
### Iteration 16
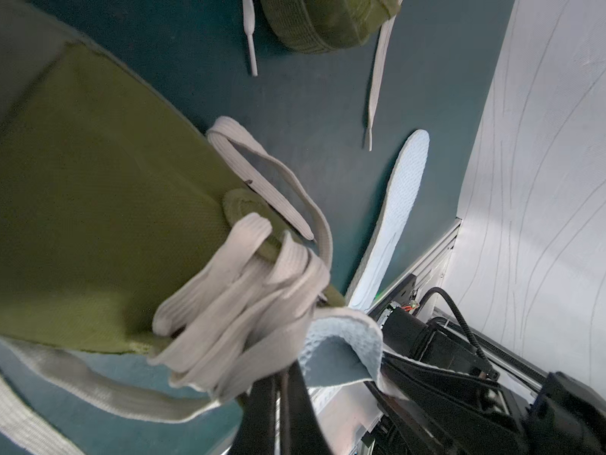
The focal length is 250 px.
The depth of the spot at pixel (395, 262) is 43 cm.
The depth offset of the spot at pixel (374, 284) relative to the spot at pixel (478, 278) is -27 cm.
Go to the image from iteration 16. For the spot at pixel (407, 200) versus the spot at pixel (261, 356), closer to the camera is the spot at pixel (261, 356).

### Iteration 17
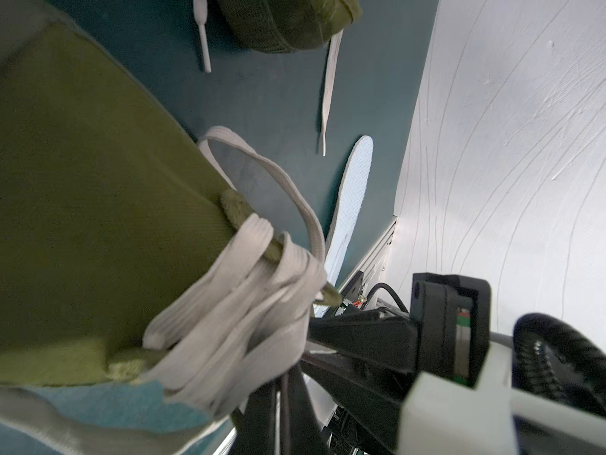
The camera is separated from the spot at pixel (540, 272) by 55 cm.
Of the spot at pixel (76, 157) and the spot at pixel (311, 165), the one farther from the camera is the spot at pixel (311, 165).

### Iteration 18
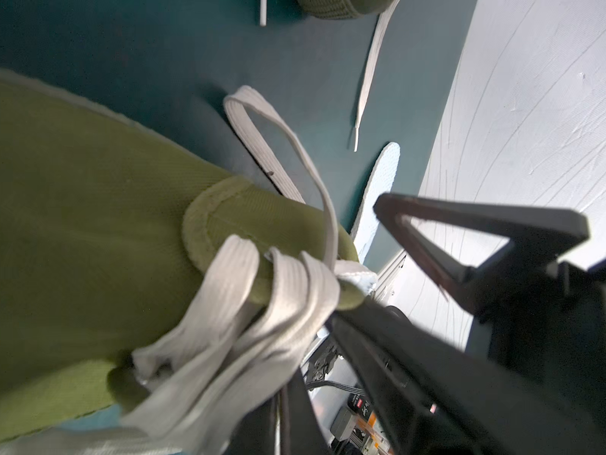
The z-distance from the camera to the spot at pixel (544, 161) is 47 cm.
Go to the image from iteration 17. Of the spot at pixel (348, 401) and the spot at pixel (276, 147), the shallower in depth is the spot at pixel (348, 401).
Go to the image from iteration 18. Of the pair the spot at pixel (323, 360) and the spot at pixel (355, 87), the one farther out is the spot at pixel (323, 360).
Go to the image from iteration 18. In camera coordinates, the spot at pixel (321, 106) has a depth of 19 cm.
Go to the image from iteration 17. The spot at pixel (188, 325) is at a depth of 9 cm.
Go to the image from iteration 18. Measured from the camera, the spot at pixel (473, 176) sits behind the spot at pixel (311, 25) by 38 cm.
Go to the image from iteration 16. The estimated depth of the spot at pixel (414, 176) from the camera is 35 cm.
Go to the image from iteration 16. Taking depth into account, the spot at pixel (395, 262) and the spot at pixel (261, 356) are 38 cm apart.
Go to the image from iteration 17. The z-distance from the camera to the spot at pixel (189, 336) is 8 cm.
